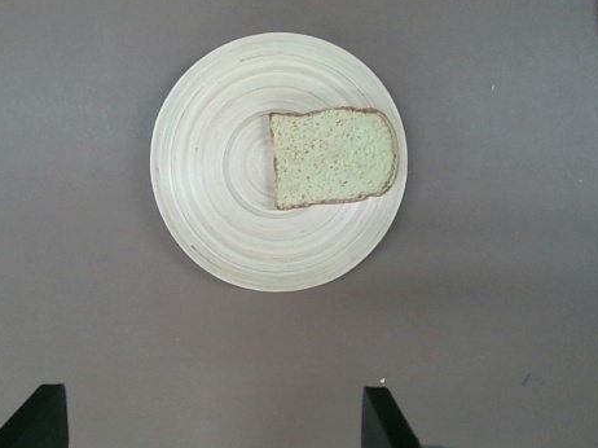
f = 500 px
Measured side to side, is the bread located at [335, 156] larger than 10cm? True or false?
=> true
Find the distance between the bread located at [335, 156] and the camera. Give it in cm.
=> about 58.4cm
